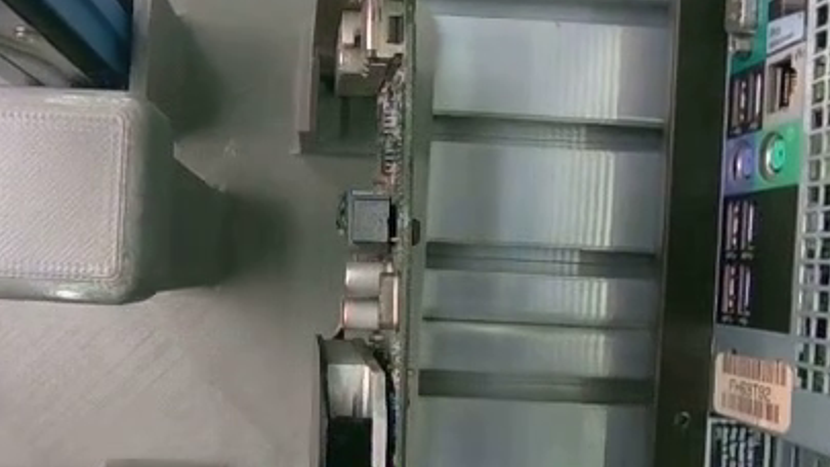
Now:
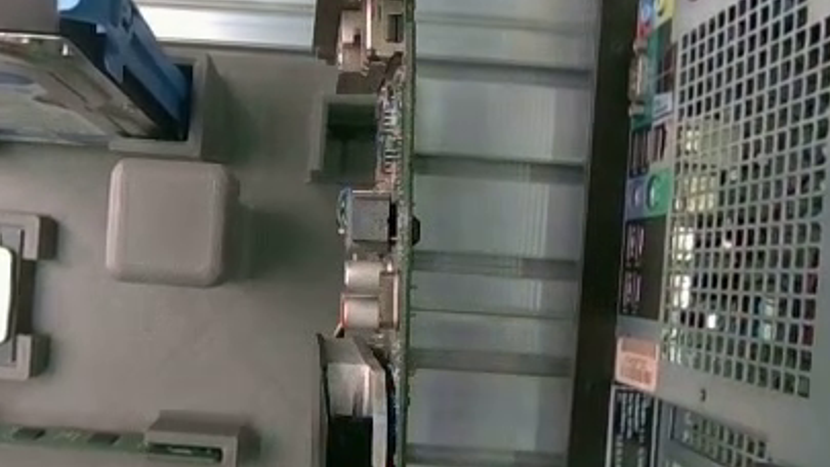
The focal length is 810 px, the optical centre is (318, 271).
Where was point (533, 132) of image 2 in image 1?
[592, 84]
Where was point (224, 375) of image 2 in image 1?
[190, 412]
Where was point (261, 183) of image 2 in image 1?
[234, 156]
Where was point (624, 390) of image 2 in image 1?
[724, 424]
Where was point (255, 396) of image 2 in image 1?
[231, 438]
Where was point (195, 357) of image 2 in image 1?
[151, 388]
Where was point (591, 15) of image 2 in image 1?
out of view
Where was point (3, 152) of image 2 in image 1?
out of view
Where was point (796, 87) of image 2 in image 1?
out of view
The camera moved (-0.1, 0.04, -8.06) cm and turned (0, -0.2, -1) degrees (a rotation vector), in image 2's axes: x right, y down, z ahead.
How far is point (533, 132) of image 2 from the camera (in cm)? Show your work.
In image 1: (592, 84)
Lens distortion: small
With the camera's turn undone = (592, 84) rotated by (0, 0.2, 1) degrees = (598, 89)
Parallax in x = 598 - 533 = 65 px
Pixels from centre = 598 - 318 = 280 px
Depth = (focal length · move right - pixels from centre · move ahead) / parallax = (810 · (-0.1) - 280 · (-8.06)) / 65 = (-81 - (-2256.8)) / 65 = 2175.8 / 65 = 33.5 cm
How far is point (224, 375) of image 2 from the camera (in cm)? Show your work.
In image 1: (190, 412)
Lens distortion: small
With the camera's turn undone = (190, 412) rotated by (0, 0.2, 1) degrees = (190, 410)
Parallax in y = 410 - 375 = 35 px
Pixels from centre = 410 - 271 = 139 px
Depth = (focal length · move down - pixels from centre · move ahead) / parallax = (810 · 0.04 - 139 · (-8.06)) / 35 = (32.4 - (-1120.34)) / 35 = 1152.74 / 35 = 32.9 cm
